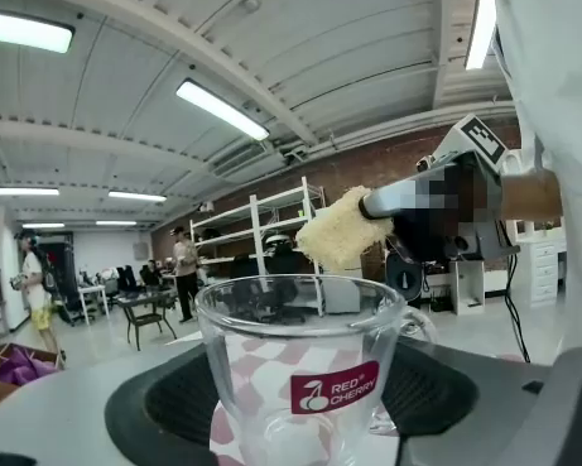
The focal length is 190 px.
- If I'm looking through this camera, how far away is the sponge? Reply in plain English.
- The distance between the lens and the sponge is 0.16 m.
